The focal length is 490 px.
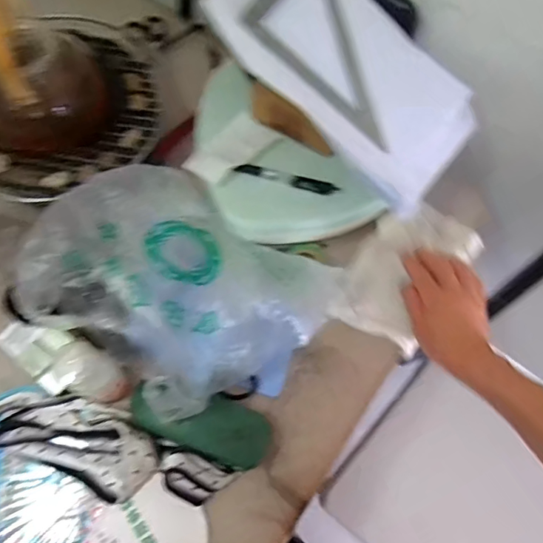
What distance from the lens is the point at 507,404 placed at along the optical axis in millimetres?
507

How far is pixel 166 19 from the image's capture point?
0.775 meters

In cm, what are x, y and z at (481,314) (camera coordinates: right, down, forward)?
(24.9, 5.0, 58.6)

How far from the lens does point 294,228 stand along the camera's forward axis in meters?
0.580

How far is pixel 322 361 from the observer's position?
0.609 metres

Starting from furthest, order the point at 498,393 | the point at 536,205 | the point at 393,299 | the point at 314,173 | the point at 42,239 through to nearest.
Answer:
1. the point at 536,205
2. the point at 393,299
3. the point at 314,173
4. the point at 498,393
5. the point at 42,239

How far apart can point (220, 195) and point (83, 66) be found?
214mm

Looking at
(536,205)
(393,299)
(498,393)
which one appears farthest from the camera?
(536,205)

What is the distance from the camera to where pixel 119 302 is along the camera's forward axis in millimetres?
459

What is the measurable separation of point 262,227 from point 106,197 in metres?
0.181

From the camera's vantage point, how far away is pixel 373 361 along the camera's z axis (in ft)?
1.981

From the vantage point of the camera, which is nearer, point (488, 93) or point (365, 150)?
point (365, 150)

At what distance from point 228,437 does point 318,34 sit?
0.454 meters

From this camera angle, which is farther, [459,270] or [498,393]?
[459,270]

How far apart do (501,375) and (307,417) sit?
22.0 centimetres

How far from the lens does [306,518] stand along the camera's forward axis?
3.866 feet

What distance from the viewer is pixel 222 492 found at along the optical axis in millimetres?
554

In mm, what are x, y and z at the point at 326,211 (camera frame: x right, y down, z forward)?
(65, -70, 578)

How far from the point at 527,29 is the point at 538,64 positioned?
1.81 inches

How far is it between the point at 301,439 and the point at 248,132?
0.370 metres

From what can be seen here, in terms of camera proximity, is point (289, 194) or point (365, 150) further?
point (289, 194)

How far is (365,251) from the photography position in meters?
0.633

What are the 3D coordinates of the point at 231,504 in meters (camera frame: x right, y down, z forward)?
(-0.044, 0.257, 0.549)
